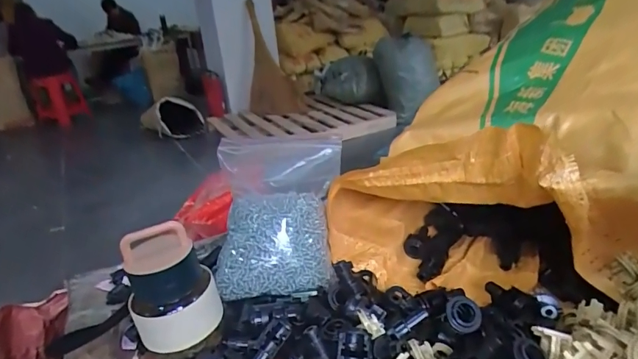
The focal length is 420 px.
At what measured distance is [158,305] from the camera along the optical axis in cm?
37.5

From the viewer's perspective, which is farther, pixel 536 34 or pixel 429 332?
pixel 536 34

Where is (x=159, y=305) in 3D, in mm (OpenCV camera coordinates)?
(-144, 113, 375)

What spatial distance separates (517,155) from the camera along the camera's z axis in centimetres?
38.6

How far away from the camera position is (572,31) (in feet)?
1.91

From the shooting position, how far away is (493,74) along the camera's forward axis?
60.1 centimetres

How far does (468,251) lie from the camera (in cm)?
50.3

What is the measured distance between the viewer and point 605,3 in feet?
1.95

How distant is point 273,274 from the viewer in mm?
442

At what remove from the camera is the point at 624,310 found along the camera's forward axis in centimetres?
31.4

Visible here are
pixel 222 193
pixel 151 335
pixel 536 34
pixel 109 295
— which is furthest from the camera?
pixel 222 193

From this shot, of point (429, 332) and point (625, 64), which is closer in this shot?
point (429, 332)

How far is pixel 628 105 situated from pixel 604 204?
206 mm

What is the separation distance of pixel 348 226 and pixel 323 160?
0.09 metres

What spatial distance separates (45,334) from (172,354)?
552 mm

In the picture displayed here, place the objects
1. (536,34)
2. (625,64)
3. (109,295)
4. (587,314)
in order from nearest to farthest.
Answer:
(587,314) < (109,295) < (625,64) < (536,34)

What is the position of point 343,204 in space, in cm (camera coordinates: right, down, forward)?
(3.2, 3.2, 55.1)

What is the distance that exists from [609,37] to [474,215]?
29.7 cm

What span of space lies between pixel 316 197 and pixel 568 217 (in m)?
0.25

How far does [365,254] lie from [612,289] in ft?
0.78

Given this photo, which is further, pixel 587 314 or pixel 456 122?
pixel 456 122

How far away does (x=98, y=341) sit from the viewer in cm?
41.1

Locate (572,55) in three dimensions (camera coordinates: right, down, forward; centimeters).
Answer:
(34.6, -16.9, 57.0)
